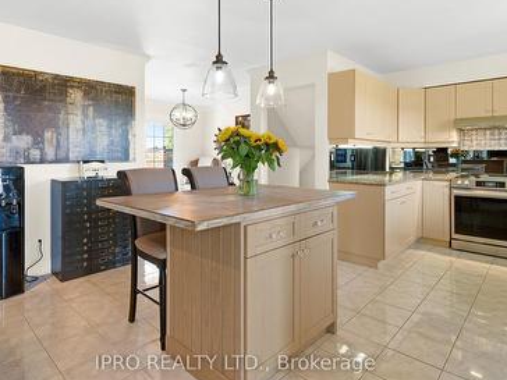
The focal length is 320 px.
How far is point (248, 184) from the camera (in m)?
2.074
